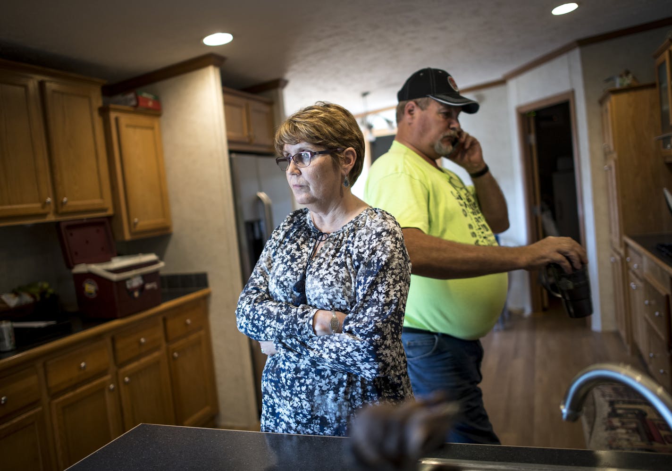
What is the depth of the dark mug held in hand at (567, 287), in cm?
145.6
